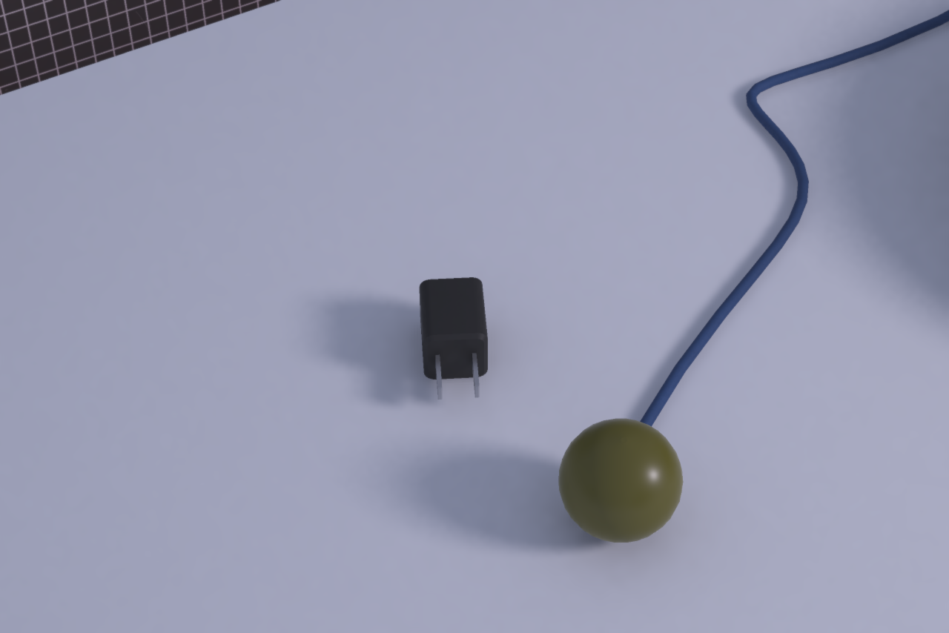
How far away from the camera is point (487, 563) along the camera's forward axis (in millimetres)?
598

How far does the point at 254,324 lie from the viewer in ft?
2.208

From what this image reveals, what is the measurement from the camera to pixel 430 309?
646 millimetres

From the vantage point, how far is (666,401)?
25.36 inches

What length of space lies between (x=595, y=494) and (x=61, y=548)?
0.175 meters

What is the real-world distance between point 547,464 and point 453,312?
63mm

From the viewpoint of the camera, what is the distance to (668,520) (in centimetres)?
59.3

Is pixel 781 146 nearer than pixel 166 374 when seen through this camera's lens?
No

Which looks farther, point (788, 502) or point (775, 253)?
point (775, 253)

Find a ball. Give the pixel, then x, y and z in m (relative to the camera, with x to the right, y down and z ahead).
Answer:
(620, 480), at (0.045, 0.051, 0.577)

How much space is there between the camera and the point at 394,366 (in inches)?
25.92

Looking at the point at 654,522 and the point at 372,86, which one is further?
the point at 372,86

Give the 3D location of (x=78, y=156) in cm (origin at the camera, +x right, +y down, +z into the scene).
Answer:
(-15.7, -6.3, 73.7)

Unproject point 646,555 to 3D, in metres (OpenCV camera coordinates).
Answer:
(0.055, 0.077, 0.600)

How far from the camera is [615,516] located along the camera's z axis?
0.580 m

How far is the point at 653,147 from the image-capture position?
741mm

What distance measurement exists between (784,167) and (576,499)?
209 mm

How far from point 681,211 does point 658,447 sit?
155mm
